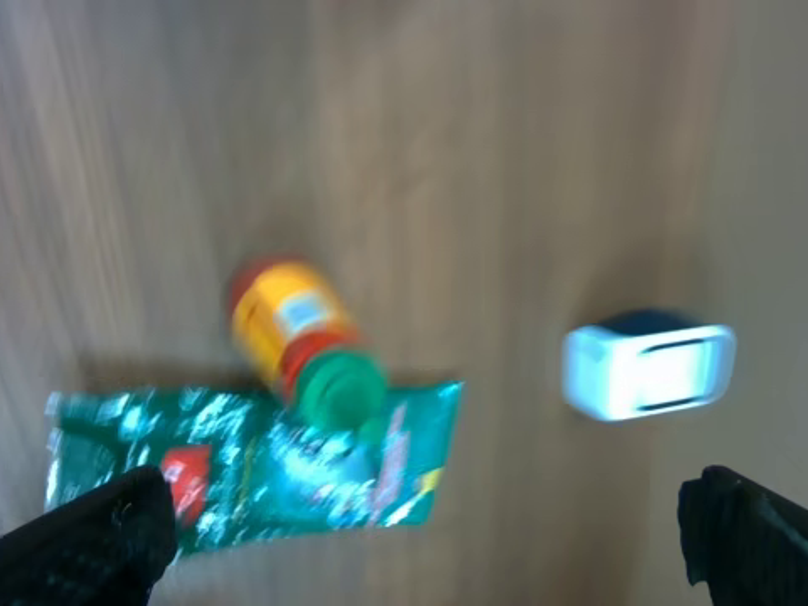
If you stood behind the camera looking the way it points, which hand would be on the side of the packet near x=271, y=478: right or left?
[a] left
[b] right
a
For someone standing in front of the camera and facing it, is the packet near x=271, y=478 to their right or left?
[a] right
[b] left
a
